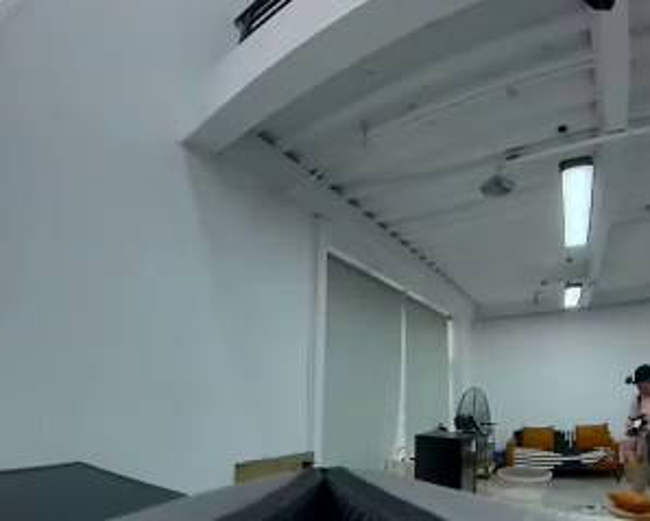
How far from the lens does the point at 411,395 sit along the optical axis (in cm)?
369.0

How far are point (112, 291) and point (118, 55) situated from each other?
1289 mm

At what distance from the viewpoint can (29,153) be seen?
42.91 inches

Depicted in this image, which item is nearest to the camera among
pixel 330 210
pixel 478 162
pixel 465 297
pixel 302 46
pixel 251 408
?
pixel 302 46

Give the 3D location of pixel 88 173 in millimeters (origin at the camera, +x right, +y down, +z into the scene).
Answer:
(-1058, -423, 1292)

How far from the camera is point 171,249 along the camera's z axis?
1560 mm

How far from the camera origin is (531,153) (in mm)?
2047

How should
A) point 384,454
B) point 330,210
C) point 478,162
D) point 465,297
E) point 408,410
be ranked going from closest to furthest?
point 478,162 → point 330,210 → point 384,454 → point 408,410 → point 465,297

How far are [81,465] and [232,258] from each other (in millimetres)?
1288

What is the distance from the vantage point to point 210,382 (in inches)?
61.15

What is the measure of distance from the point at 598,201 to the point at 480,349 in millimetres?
3921

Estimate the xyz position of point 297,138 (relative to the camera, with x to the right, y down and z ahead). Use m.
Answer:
(-0.176, -0.811, 2.141)

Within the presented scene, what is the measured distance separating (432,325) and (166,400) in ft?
13.212

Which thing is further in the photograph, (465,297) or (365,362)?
(465,297)

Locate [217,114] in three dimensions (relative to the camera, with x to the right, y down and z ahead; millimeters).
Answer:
(-534, -746, 1571)

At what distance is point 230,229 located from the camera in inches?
74.33

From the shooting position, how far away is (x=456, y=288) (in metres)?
4.772

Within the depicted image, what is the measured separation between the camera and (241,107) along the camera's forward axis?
1540 mm

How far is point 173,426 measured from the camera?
1.333 meters

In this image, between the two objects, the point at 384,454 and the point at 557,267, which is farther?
the point at 557,267

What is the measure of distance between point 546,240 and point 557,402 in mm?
3285

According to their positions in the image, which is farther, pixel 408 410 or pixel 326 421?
pixel 408 410

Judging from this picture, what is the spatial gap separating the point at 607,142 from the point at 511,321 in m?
4.481
